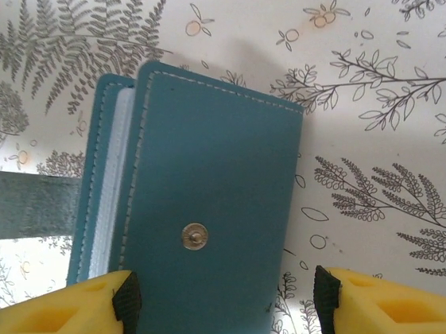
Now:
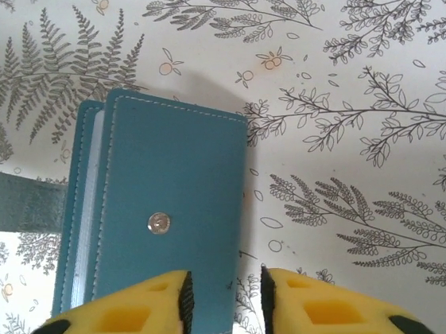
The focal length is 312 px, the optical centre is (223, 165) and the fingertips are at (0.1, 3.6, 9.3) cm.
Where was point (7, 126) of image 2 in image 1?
[23, 95]
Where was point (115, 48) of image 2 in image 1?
[136, 5]
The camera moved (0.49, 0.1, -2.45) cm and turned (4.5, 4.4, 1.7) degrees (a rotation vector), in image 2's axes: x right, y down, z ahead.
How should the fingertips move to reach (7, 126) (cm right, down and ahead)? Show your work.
Same point in image 1: (23, 95)
Lens distortion: small
Corrected for the turn = (23, 95) rotated by (-4.5, -4.4, -1.7) degrees = (-11, 124)
Shift in x = -11 - 7 = -18 px
Pixels from centre = -11 - 223 = -234 px
Depth = (focal length * move right - pixels from centre * move ahead) / shift = (312 * 0.49 - (-234) * (-2.45)) / (-18) = (152.88 - 573.3) / (-18) = -420.42 / (-18) = 23.4 cm
Right of the camera ≈ -16.5 cm
Down from the camera ≈ -2.9 cm
From the fingertips = (right, down, depth) - fingertips = (-16.5, -2.9, 23.4) - (0.1, 3.6, 9.3) = (-16.6, -6.5, 14.1) cm
Between the fingers? no
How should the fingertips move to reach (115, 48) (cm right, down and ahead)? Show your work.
Same point in image 1: (136, 5)
Lens distortion: small
Corrected for the turn = (136, 5) rotated by (-4.5, -4.4, -1.7) degrees = (109, 34)
Shift in y = 34 - 48 = -14 px
Pixels from centre = 34 - 165 = -131 px
Depth = (focal length * move down - pixels from centre * move ahead) / shift = (312 * 0.1 - (-131) * (-2.45)) / (-14) = (31.2 - 320.95) / (-14) = -289.75 / (-14) = 20.7 cm
Right of the camera = (x - centre x) * depth / focal length = (115 - 223) * 20.7 / 312 = -7.2 cm
Down from the camera = (y - centre y) * depth / focal length = (48 - 165) * 20.7 / 312 = -7.8 cm
From the fingertips = (right, down, depth) - fingertips = (-7.2, -7.8, 20.7) - (0.1, 3.6, 9.3) = (-7.3, -11.4, 11.4) cm
Between the fingers? no
